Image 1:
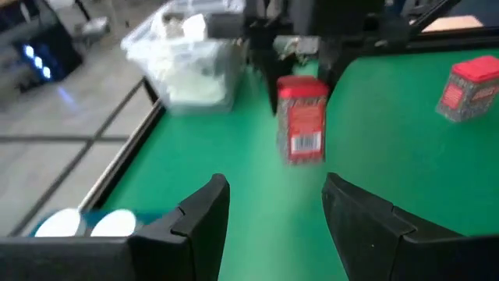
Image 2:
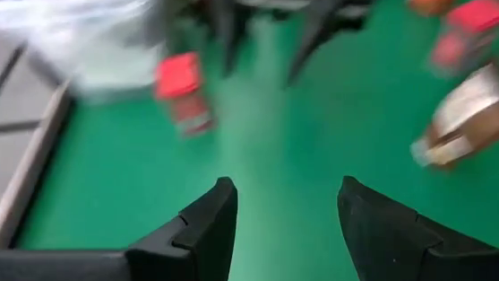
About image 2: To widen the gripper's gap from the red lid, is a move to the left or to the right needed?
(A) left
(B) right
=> A
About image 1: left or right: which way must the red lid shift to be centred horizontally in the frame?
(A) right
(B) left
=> B
